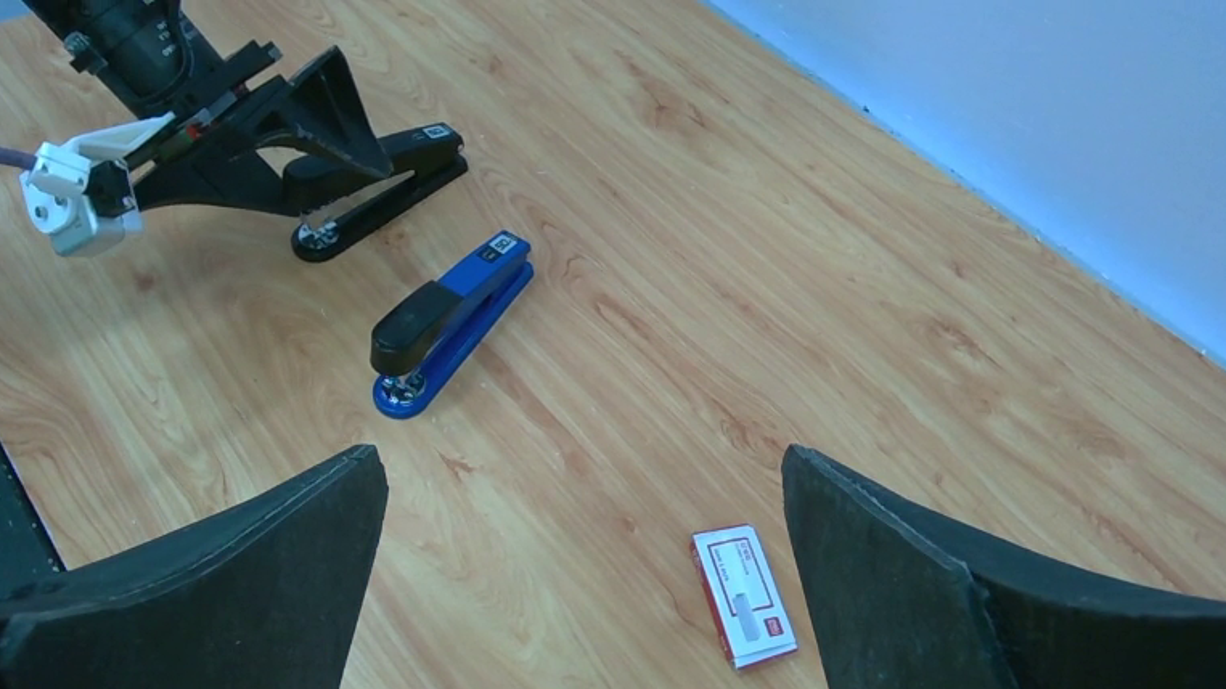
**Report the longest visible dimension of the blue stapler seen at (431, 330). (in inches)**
About 5.7 in.

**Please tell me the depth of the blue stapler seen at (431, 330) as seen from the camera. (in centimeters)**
It's about 41.1 cm away.

